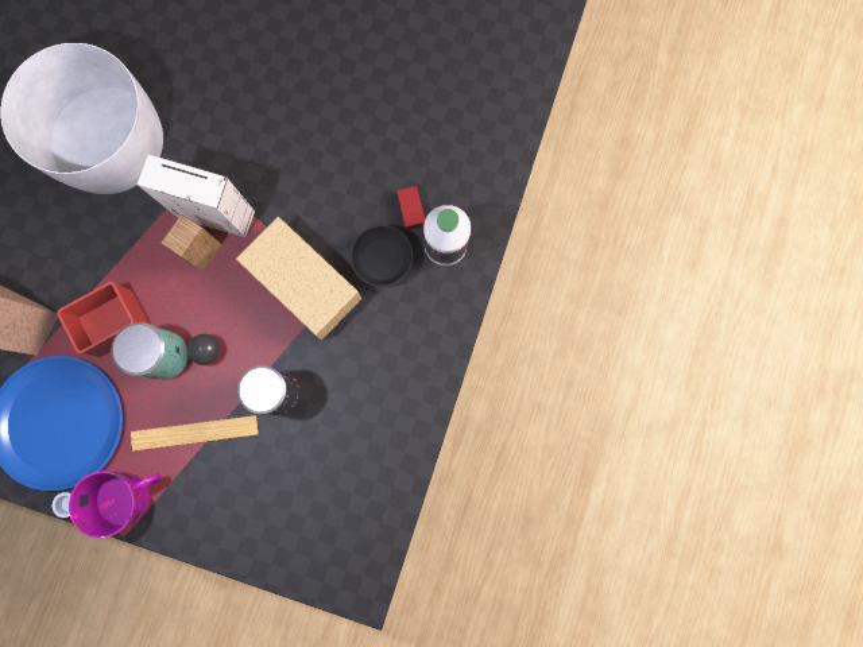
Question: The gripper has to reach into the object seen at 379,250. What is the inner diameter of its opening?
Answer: 9.1 centimetres

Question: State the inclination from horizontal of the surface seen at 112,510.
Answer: 0°

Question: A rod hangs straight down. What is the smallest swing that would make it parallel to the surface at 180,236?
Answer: 90°

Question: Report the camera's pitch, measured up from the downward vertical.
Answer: 8°

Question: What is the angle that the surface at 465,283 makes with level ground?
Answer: 0°

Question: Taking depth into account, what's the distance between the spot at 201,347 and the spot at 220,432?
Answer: 13.3 centimetres

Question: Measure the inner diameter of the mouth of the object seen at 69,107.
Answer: 19.2 centimetres

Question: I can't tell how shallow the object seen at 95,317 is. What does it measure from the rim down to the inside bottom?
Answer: 6.1 centimetres

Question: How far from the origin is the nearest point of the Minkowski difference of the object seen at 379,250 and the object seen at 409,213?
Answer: 1.2 centimetres

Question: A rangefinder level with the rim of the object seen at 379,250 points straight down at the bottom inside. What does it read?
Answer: 2.6 centimetres

